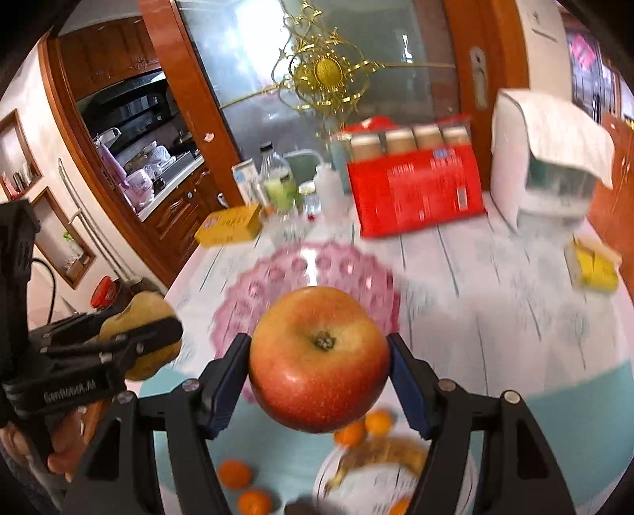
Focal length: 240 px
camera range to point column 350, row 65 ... 386 mm.
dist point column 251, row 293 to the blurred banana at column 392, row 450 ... 323 mm.
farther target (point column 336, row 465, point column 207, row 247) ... Point column 207, row 247.
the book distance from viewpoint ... Book not visible.
